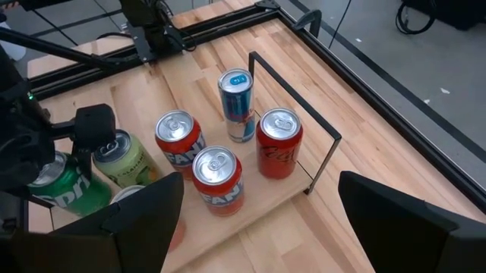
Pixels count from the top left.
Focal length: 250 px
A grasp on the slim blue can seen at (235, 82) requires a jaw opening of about 0.048m.
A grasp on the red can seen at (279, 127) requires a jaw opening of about 0.061m.
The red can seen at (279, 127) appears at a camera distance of 0.333m.
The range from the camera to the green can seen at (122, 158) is 0.325m.
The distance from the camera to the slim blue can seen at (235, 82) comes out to 0.369m.
